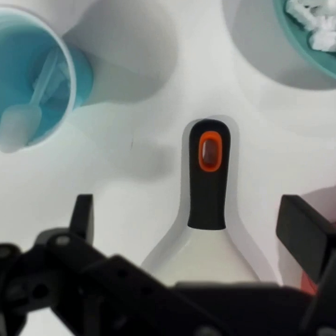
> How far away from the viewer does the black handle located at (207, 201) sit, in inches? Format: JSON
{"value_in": 13.6}
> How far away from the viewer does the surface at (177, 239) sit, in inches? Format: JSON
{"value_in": 14.5}
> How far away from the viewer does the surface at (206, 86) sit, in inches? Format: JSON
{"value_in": 13.2}
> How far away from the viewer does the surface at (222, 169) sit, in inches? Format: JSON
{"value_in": 13.3}
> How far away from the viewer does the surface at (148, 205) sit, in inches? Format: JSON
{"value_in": 14.7}
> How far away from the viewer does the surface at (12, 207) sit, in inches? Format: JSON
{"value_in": 15.0}
